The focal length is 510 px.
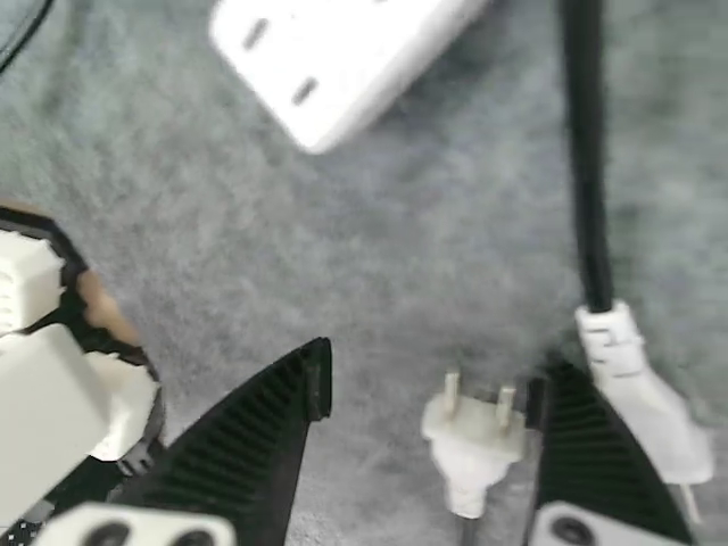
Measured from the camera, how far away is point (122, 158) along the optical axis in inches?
5.34

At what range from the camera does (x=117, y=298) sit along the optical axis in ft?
0.559

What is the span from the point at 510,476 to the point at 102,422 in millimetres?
126

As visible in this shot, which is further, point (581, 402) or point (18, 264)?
point (18, 264)

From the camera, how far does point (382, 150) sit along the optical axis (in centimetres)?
10.4

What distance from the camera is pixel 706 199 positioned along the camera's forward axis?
86 mm

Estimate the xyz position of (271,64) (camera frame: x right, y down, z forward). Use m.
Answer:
(-0.017, -0.035, 0.085)

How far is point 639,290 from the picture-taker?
98mm

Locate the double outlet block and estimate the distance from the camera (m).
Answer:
(342, 58), 0.080 m

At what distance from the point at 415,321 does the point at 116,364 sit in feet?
0.407

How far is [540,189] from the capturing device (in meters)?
0.095

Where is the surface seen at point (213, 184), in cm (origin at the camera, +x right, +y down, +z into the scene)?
(-4.0, -2.2, 12.7)

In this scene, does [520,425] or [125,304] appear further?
[125,304]

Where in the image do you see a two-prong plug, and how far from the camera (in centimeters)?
(477,430), 12.6 centimeters

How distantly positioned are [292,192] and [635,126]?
70 mm

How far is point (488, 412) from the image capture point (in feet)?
0.420

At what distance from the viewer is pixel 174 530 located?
0.234 feet
